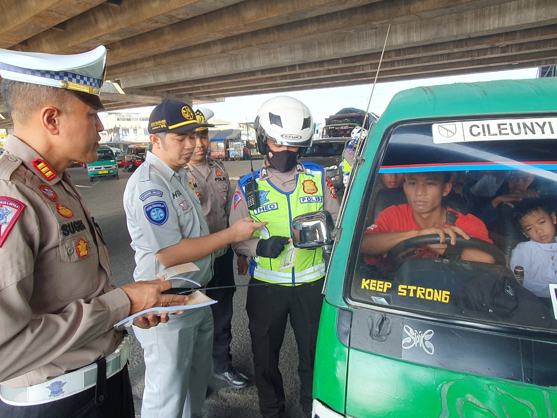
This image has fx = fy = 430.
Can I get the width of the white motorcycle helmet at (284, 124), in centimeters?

It's about 26.5 cm across.

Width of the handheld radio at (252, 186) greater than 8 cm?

Nope

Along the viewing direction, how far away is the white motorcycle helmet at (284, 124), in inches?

Close to 74.2 in.

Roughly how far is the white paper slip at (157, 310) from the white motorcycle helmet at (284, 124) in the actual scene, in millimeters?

Approximately 996 mm.

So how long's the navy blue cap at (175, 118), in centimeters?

Maybe 27.6 cm.

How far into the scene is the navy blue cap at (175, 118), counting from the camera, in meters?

I'd say 1.775 m.

